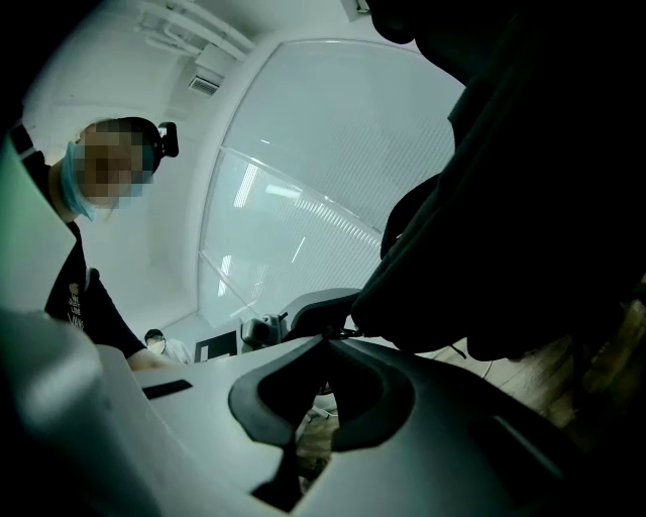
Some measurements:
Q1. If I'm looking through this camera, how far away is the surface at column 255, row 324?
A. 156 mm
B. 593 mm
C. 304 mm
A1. A

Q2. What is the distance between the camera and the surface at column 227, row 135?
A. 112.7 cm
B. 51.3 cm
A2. A

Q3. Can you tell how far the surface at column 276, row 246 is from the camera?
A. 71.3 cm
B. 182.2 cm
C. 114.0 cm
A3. C

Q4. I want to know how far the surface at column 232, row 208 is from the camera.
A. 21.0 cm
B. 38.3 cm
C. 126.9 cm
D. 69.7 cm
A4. C

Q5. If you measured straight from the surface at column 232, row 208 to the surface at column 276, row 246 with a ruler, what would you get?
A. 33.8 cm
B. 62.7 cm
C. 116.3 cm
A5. B

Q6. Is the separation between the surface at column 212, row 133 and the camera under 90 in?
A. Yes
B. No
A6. A

